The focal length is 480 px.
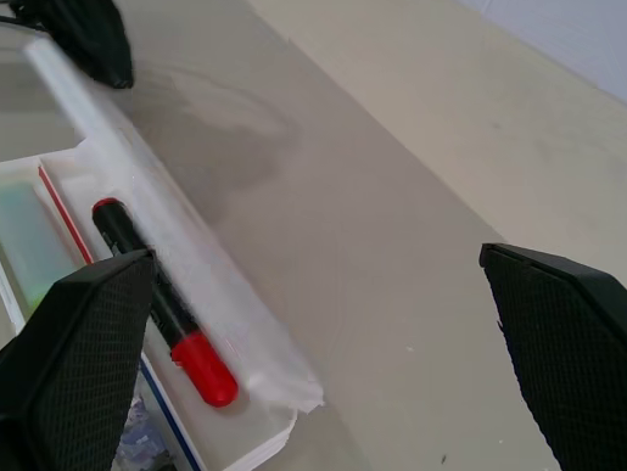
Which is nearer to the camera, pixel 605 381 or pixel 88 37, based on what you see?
pixel 605 381

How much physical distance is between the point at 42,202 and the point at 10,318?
74mm

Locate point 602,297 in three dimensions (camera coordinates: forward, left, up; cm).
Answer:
(7.3, -4.2, -0.9)

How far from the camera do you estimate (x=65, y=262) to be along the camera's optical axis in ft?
0.79

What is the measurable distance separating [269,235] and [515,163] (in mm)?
270

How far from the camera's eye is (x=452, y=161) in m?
0.42

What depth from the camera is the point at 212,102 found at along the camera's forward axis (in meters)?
0.38

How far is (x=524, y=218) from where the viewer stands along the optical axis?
39.0 cm

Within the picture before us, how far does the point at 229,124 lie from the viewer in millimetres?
366

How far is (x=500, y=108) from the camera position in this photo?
0.52 meters

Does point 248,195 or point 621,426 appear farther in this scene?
point 248,195

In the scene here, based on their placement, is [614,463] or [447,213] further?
[447,213]

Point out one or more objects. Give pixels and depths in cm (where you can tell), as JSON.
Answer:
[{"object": "leaning lid", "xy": [161, 218]}, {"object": "red marker", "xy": [161, 318], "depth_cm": 23.2}]

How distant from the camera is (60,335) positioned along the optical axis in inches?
2.48

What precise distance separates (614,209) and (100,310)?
1.524 feet

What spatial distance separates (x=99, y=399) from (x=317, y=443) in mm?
164

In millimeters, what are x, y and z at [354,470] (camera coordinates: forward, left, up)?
(214, -18, -103)

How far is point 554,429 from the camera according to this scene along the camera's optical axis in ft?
0.26
